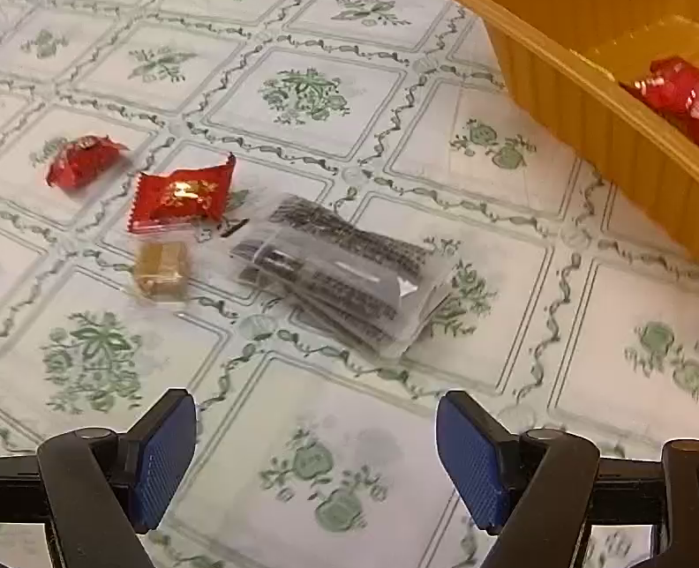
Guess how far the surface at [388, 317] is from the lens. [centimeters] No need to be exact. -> 22cm
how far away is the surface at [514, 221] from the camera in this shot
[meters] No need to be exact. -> 0.27m
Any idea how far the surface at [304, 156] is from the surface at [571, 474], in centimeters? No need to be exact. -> 24cm
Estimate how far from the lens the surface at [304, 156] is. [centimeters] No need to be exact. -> 30cm
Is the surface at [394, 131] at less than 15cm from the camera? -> no
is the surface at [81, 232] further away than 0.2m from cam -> yes
